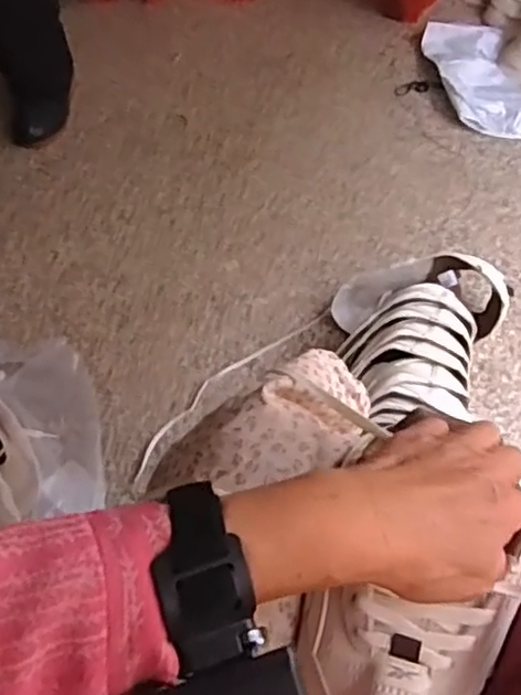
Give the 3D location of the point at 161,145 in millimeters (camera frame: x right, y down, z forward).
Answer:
(-177, -364, 1253)

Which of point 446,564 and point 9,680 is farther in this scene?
point 446,564

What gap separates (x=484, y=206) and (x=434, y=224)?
10.0 cm

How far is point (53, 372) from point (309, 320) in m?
0.369

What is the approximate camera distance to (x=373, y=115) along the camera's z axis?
1.318 metres

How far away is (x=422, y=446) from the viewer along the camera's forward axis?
36.1 centimetres

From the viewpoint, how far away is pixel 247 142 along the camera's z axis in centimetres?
127.0

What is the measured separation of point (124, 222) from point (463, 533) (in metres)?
0.941

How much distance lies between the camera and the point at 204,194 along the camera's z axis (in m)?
1.189

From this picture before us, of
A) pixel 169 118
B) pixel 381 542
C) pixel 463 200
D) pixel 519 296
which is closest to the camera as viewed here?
pixel 381 542

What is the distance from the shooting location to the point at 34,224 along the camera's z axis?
115.0cm

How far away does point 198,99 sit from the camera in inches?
52.98

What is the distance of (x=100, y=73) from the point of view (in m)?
1.392

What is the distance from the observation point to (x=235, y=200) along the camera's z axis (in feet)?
3.881

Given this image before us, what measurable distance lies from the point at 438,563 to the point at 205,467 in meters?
0.181

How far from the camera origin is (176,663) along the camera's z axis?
0.934 feet

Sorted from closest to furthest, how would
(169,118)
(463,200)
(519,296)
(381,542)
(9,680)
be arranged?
1. (9,680)
2. (381,542)
3. (519,296)
4. (463,200)
5. (169,118)

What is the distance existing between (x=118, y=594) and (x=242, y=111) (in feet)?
3.890

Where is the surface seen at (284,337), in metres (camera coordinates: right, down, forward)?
(0.035, -0.016, 1.024)

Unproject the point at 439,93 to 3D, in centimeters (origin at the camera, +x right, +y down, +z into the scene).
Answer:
(35.5, -50.3, 135.0)

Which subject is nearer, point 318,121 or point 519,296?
point 519,296

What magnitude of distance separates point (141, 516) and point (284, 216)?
925mm

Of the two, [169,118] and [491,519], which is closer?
[491,519]
